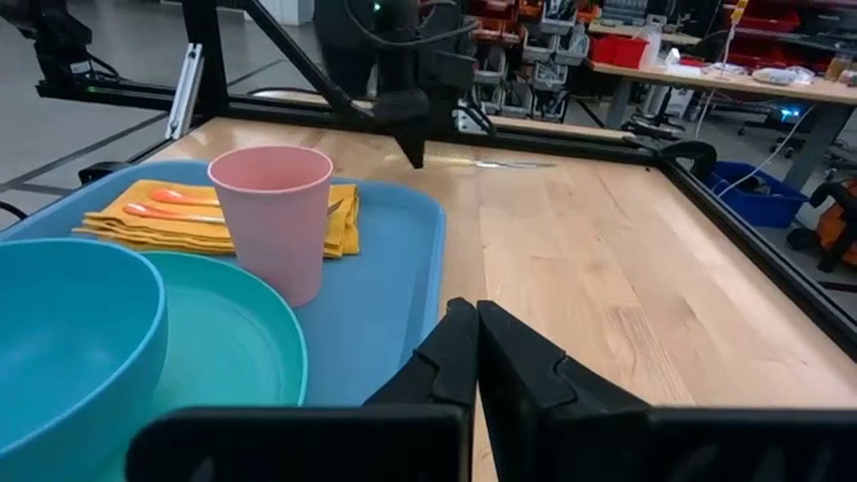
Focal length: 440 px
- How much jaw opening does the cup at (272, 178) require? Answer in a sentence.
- Measured across, the cup at (272, 178) comes to 69 millimetres.
